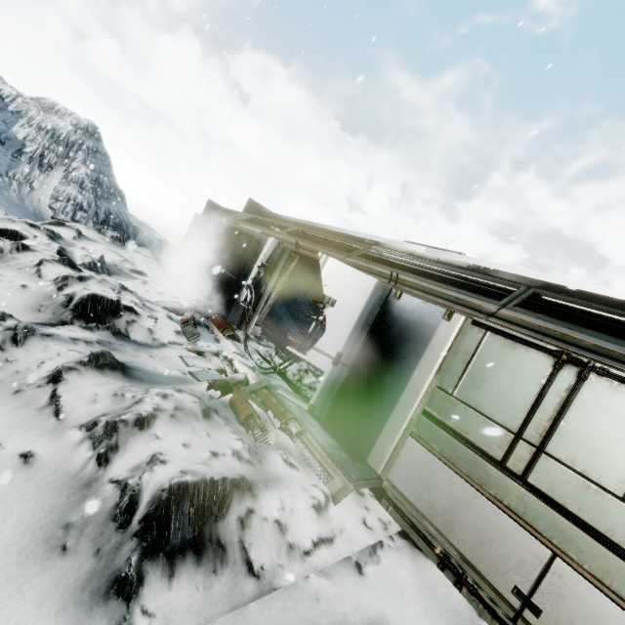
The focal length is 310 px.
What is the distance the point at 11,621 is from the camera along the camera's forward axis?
2.05m

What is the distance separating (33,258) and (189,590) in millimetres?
8310

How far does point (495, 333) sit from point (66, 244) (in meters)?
12.5

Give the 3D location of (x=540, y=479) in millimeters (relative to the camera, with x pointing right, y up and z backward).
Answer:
(2386, -1752, -3270)

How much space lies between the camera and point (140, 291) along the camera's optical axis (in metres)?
9.14

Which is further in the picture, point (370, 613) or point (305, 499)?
point (305, 499)

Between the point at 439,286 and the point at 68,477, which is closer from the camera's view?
the point at 68,477

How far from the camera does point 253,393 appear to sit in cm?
596

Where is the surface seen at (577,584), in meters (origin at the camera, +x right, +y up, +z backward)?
(2.43, -2.50, -2.87)

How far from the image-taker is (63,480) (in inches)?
111

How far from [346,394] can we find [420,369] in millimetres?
1468

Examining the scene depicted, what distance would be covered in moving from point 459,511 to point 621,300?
4.75 m

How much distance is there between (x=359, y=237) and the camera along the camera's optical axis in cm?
1055

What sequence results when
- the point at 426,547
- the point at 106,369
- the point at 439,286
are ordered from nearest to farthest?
1. the point at 426,547
2. the point at 106,369
3. the point at 439,286

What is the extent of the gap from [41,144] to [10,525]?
18.3m

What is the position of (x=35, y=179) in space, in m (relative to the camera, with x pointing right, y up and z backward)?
(-12.26, 5.90, -13.84)

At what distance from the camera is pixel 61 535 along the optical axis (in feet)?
8.13

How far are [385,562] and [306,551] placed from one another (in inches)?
37.4

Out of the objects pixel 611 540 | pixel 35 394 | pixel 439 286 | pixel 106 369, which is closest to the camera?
pixel 611 540

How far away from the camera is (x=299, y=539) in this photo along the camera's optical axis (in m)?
3.33

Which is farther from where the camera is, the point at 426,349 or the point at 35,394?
the point at 426,349

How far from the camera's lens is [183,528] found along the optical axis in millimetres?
2719

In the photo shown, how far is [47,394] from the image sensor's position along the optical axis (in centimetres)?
357
